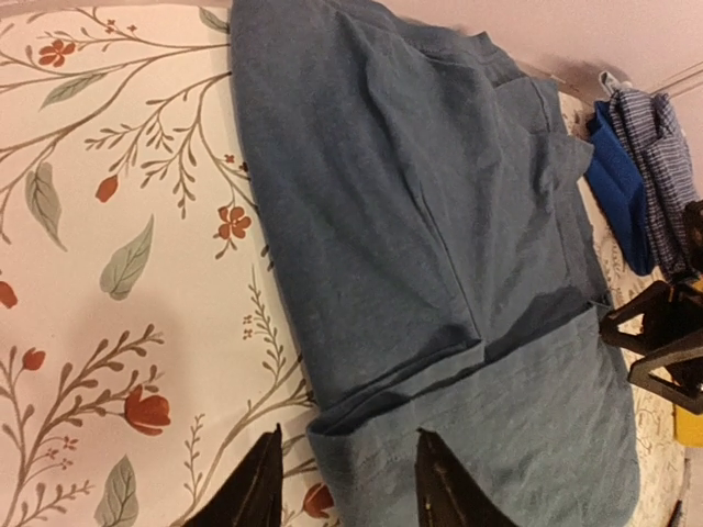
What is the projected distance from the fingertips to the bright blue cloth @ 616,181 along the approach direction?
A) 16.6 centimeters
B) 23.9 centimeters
B
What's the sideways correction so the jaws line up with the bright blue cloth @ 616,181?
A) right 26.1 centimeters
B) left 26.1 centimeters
A
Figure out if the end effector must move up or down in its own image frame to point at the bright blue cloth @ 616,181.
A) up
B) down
A
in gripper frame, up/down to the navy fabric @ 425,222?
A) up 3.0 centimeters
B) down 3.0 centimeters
A
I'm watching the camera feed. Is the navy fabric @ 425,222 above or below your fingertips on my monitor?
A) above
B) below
A
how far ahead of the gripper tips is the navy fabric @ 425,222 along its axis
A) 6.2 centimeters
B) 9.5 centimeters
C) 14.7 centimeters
B
